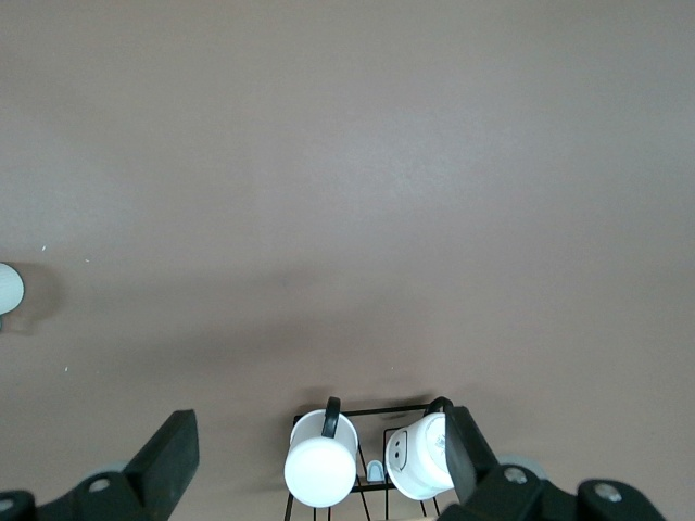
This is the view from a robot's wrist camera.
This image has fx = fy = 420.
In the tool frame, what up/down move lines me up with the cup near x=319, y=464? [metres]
down 0.218
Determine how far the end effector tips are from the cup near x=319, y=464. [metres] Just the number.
0.380
